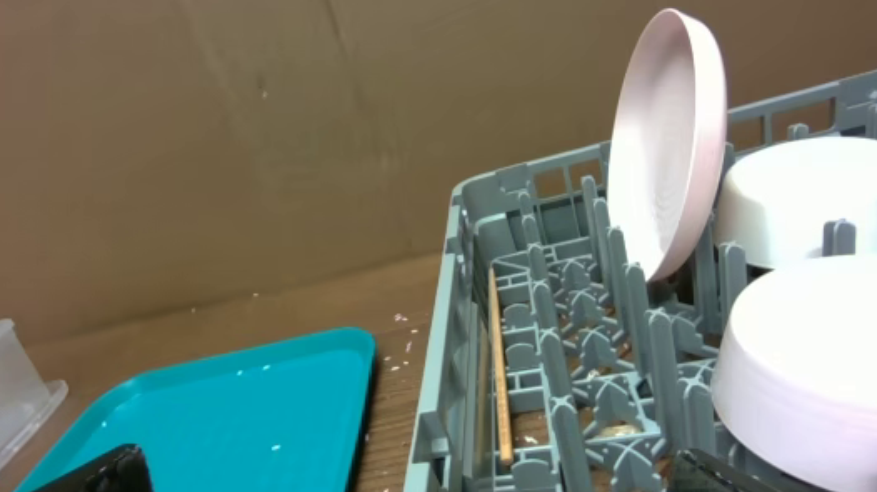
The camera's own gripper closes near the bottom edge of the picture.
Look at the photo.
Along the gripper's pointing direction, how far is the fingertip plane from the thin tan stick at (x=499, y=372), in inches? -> 9.3 inches forward.
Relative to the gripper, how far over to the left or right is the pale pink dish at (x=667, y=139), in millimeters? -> Roughly 189 millimeters right.
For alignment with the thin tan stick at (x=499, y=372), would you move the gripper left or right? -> Right, as far as I can tell.
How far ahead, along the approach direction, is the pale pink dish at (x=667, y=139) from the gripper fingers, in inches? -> Roughly 13.1 inches ahead of the tips.
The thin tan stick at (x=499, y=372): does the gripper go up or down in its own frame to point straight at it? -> You'd move down.
